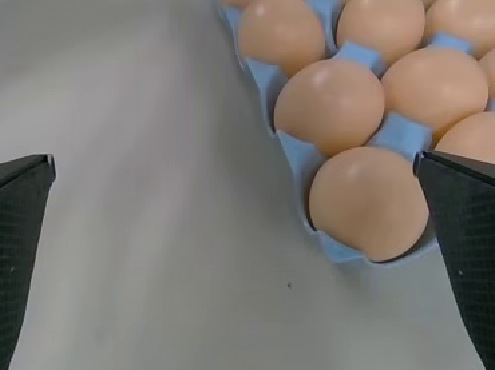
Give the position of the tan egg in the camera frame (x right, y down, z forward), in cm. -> (5.6, 2.7, 19.0)
